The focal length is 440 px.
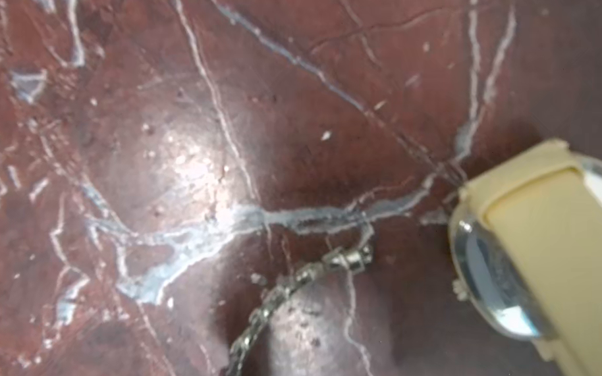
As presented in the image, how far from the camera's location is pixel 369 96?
0.090m

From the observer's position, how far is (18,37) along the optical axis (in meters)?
0.092

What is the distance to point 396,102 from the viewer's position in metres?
0.090

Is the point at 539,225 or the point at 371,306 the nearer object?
the point at 539,225

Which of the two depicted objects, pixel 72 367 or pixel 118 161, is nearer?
pixel 118 161

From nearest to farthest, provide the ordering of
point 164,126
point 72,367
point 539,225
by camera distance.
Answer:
1. point 539,225
2. point 164,126
3. point 72,367

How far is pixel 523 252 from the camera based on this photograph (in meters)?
0.075

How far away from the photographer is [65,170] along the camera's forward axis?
0.101 meters

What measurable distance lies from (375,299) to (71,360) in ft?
0.270

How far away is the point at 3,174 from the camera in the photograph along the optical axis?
0.337 feet

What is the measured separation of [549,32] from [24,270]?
0.421 feet

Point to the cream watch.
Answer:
[554, 255]

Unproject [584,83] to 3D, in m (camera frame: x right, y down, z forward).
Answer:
(0.054, -0.019, 0.086)

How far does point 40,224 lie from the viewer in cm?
10.6

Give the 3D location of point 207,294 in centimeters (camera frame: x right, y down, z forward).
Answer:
(-2.3, 2.4, 10.9)

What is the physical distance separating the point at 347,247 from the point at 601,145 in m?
0.054

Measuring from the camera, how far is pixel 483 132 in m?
0.090

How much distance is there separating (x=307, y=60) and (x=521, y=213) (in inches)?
1.85
